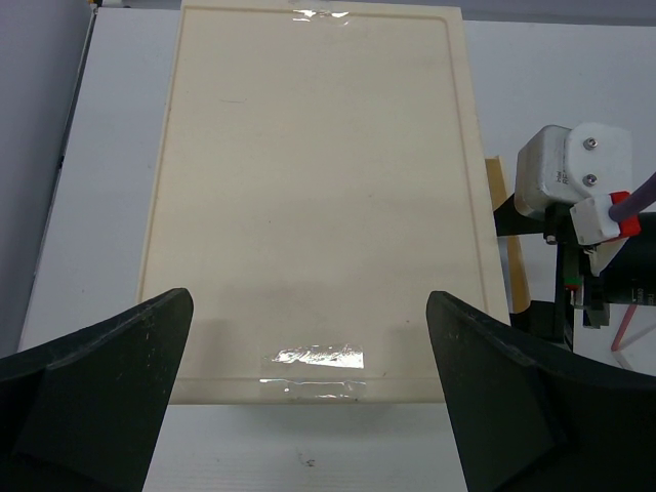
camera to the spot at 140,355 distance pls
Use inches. 4.2
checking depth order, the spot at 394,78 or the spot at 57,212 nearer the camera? spot at 394,78
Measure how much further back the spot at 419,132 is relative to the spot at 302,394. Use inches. 1.8
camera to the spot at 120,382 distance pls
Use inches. 3.8
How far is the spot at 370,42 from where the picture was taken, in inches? 9.2
